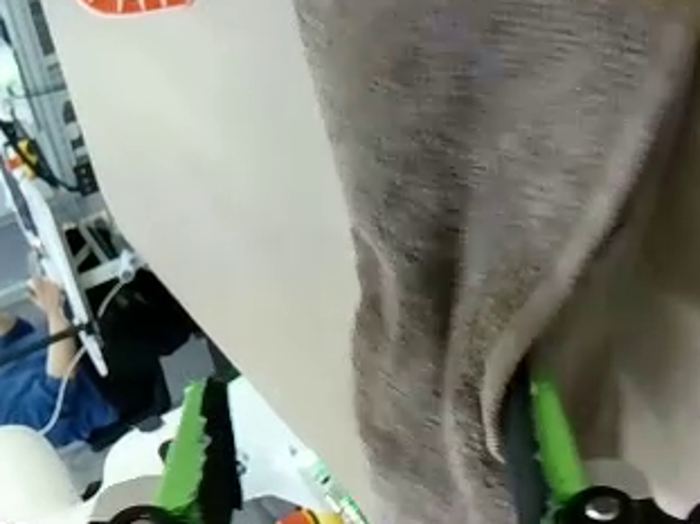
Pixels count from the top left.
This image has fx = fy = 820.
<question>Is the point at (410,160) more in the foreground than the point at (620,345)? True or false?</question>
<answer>True.</answer>
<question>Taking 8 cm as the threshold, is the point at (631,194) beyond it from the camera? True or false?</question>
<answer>True.</answer>
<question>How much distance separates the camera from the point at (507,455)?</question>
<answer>14.5 cm.</answer>
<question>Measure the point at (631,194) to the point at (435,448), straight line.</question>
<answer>7.4 cm.</answer>
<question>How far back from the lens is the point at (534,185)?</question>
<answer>15.4 cm.</answer>
